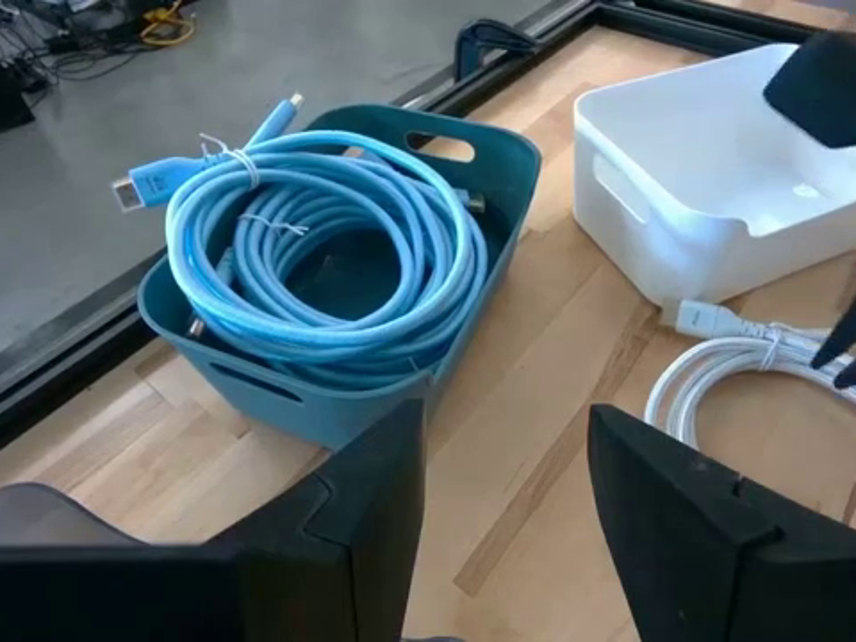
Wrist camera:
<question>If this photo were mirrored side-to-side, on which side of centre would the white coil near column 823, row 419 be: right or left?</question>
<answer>Left</answer>
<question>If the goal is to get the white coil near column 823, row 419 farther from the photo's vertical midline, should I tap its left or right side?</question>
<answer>Left</answer>
